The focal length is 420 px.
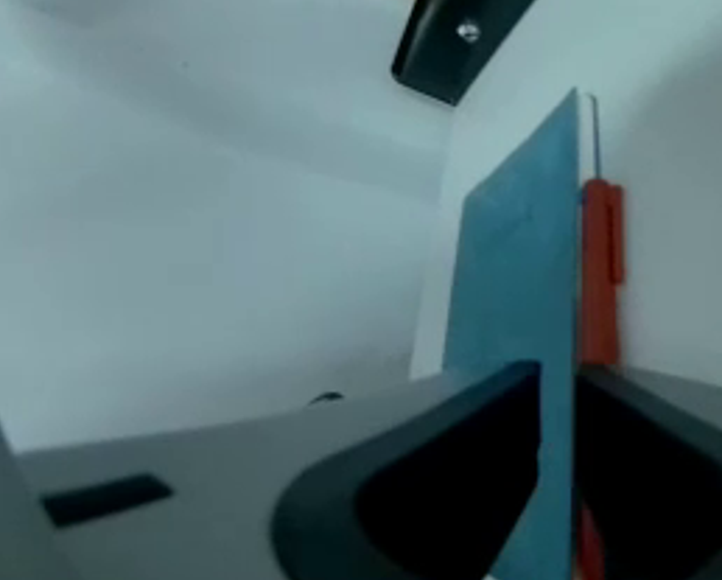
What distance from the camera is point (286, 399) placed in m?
0.55

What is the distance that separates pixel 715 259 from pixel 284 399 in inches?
20.06

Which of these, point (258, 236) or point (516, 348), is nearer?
point (516, 348)

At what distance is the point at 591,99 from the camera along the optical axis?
6.04 inches

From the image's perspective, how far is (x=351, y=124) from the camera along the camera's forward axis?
0.45 metres

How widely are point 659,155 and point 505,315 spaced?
0.333 feet

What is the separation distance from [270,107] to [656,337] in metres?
0.43

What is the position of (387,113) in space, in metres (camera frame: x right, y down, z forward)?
(0.019, -0.189, 0.452)

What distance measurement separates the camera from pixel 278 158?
553mm

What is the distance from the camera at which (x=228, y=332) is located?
547 millimetres

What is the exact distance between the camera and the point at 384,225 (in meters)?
0.59

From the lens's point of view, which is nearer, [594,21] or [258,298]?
[594,21]

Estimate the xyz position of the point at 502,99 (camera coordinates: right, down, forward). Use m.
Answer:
(0.098, -0.141, 0.286)

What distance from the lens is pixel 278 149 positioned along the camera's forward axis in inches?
20.75

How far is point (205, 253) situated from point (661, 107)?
53.1 centimetres

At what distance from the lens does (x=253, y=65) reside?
0.43 metres

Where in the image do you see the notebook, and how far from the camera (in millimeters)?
[524,273], 180 millimeters

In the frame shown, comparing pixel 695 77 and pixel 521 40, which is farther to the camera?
pixel 521 40
